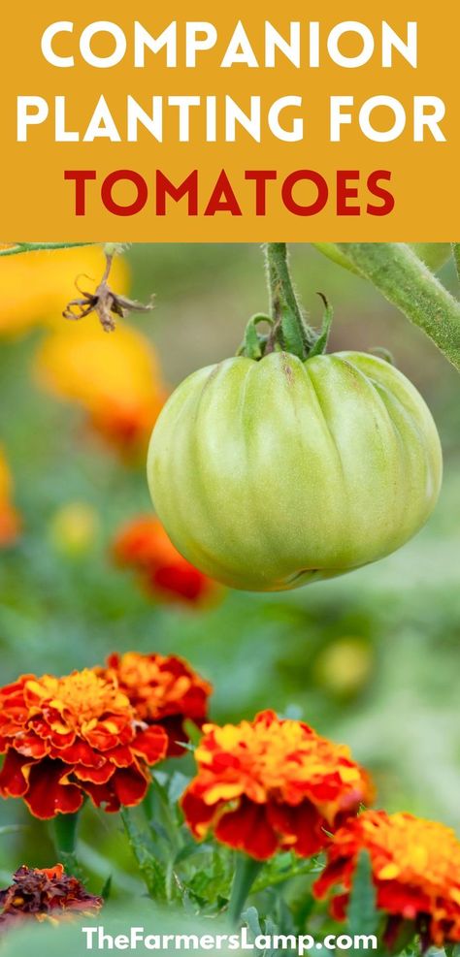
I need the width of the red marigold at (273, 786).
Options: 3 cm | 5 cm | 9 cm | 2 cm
5 cm
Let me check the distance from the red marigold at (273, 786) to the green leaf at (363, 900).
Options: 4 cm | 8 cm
4 cm
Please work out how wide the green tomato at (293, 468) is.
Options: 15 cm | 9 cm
9 cm
